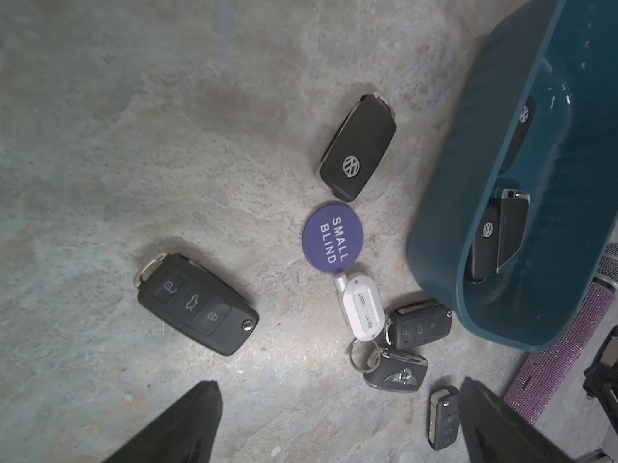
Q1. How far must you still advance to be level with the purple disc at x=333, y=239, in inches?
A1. 4in

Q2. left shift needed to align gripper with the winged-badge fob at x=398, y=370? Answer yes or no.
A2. No

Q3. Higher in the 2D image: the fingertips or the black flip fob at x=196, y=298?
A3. The black flip fob at x=196, y=298

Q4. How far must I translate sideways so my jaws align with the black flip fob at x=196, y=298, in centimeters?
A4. Left: 8cm

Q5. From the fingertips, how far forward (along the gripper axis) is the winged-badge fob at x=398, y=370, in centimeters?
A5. 9cm

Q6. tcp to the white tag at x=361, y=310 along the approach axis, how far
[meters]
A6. 0.09m

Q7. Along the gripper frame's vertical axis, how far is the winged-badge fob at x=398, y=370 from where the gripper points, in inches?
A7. Down: 4in

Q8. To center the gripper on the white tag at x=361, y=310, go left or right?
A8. Right

